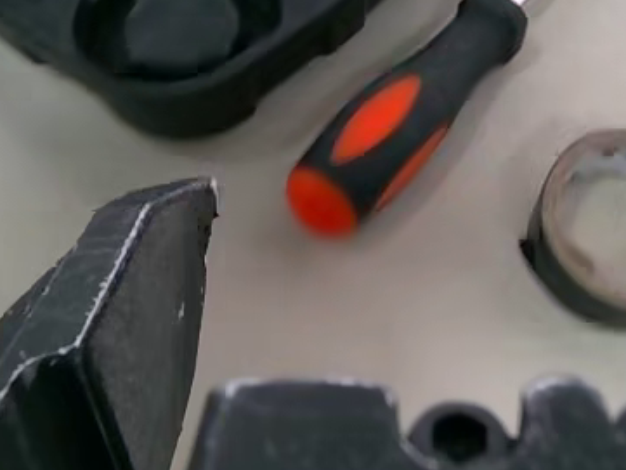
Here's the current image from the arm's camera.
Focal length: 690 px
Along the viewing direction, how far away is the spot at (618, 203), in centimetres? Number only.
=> 18.3
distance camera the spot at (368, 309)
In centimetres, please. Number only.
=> 17.7
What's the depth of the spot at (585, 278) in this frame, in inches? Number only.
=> 6.6
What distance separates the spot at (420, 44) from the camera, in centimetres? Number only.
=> 21.1
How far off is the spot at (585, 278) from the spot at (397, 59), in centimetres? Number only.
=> 8.8
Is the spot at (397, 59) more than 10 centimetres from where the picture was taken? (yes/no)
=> Yes.
